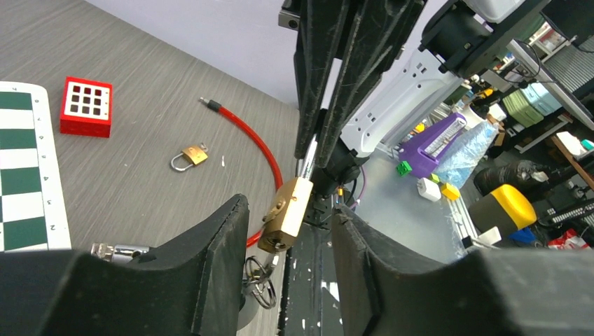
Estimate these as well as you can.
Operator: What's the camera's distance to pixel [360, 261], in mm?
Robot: 84 millimeters
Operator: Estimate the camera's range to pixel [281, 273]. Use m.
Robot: 0.494 meters
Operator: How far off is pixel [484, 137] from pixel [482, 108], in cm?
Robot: 51.4 centimeters
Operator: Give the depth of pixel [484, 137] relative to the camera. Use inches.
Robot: 34.3 inches
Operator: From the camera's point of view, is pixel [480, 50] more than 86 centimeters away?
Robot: no
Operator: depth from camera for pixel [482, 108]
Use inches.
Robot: 50.6 inches
